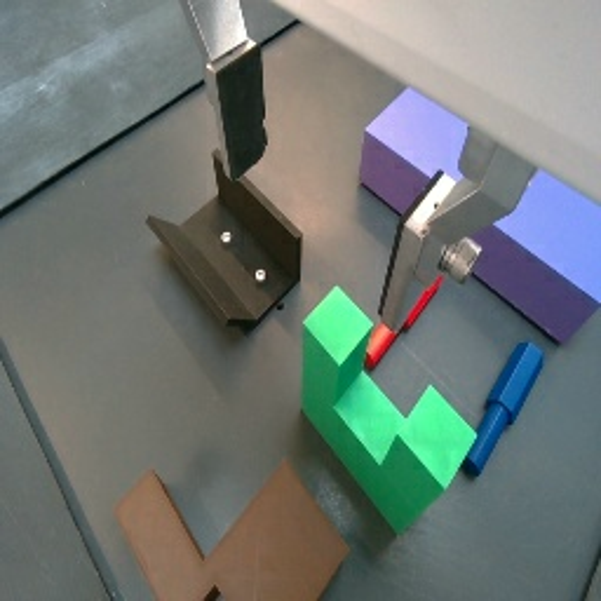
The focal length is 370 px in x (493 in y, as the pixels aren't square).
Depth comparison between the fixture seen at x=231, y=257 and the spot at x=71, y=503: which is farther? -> fixture seen at x=231, y=257
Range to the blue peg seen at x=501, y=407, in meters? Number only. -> 0.284
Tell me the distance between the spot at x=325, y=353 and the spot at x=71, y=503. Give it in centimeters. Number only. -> 21.3
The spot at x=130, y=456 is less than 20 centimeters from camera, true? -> no
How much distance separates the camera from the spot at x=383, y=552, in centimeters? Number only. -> 25.6
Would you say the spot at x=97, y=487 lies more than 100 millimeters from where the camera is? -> yes
